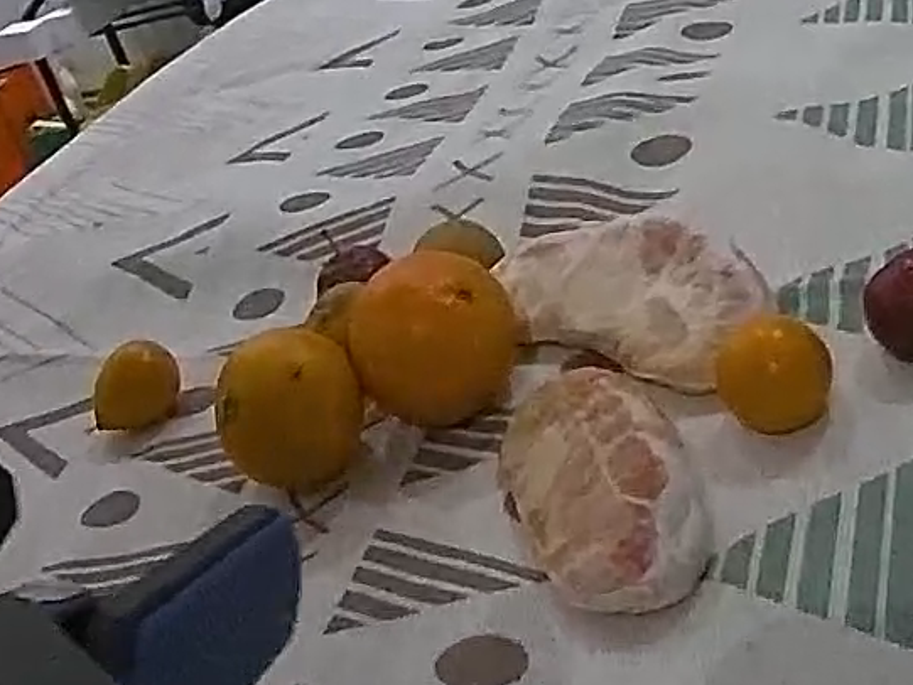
If the small orange fruit at [772, 370] had to be moved to sit on the centre marker, should it go left or right?
Left.

Would nudging the camera leftward bring the small orange fruit at [772, 370] closer to the middle of the view?
No.

